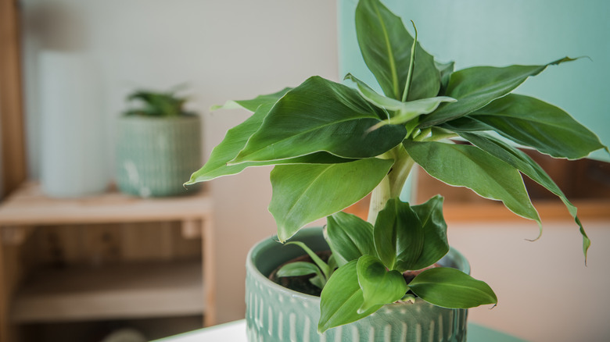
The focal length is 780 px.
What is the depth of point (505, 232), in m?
1.525
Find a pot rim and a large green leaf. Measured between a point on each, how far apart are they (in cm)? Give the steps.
Pot rim: at (314, 231), depth: about 61.2 cm
Large green leaf: at (321, 125), depth: about 50.6 cm
Difference in the image plane: about 7.8 cm
Depth difference = 61.2 - 50.6 = 10.6 cm
Total distance = sqrt(difference in the image plane^2 + depth difference^2) = sqrt(7.8^2 + 10.6^2) = 13.2 cm
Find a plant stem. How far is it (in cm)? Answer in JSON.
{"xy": [390, 181], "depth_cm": 55.3}
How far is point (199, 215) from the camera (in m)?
1.134
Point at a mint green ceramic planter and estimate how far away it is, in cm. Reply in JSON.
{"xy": [157, 154], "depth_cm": 114.2}
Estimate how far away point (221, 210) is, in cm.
144.4
